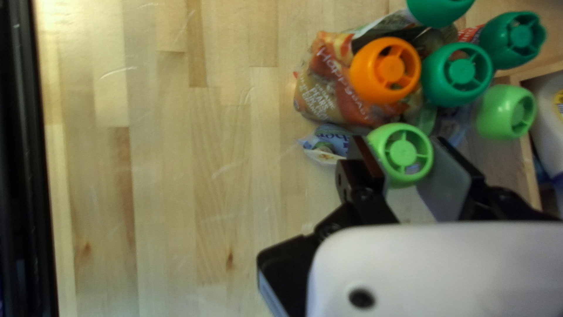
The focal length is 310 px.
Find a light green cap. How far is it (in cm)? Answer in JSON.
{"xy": [402, 154], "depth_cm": 15.1}
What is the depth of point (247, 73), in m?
0.296
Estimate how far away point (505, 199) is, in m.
0.112
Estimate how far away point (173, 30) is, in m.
0.284
